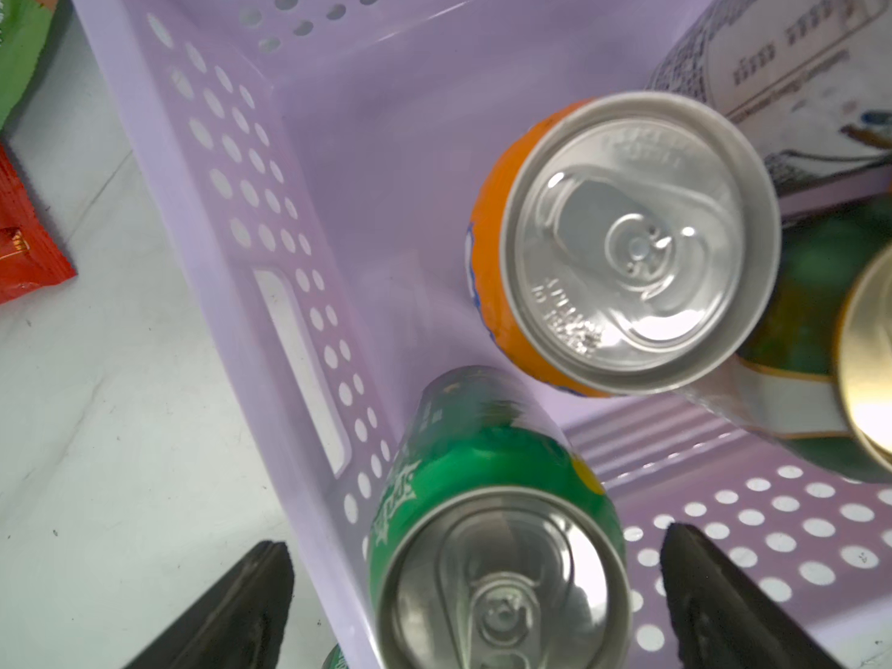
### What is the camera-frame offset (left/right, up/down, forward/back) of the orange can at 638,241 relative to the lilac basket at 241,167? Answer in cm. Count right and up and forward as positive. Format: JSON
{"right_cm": 10.5, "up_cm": -3.3, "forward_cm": -5.5}

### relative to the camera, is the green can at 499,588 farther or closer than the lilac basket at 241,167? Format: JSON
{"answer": "closer"}

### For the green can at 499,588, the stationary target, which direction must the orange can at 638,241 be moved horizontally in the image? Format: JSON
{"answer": "left"}

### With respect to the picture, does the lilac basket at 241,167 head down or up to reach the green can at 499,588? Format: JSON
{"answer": "down"}

